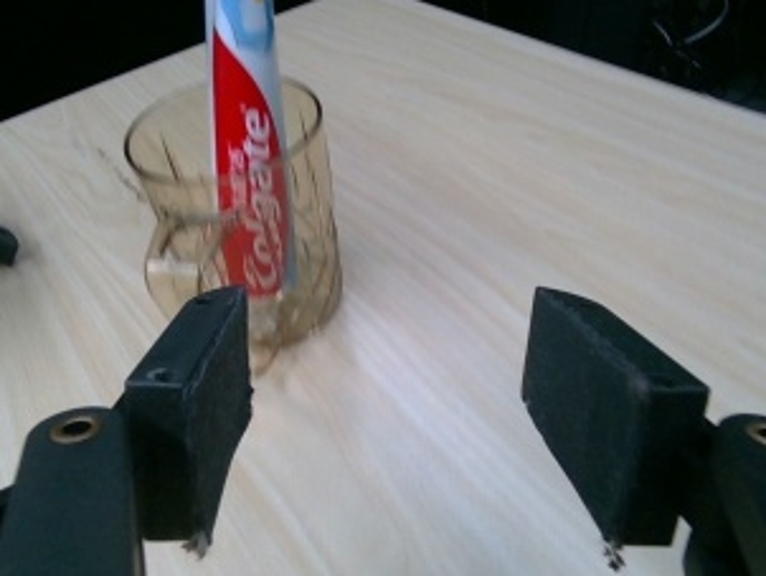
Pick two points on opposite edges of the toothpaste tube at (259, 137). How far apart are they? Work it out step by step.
Real size ≈ 2.6 cm
Edges: (215, 141), (283, 135)
Size in pixels = √((283 − 215)² + (141 − 135)²) = 68 px
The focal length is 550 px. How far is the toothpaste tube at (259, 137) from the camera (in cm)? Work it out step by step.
Depth = focal length × real size / size in pixels = 550 × 2.6 / 68 = 21.0 cm
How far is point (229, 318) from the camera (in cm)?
8.9
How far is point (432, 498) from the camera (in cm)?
20.6
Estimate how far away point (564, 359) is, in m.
0.088
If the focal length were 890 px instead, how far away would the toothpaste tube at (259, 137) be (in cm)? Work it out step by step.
Depth = focal length × real size / size in pixels = 890 × 2.6 / 68 = 34.0 cm
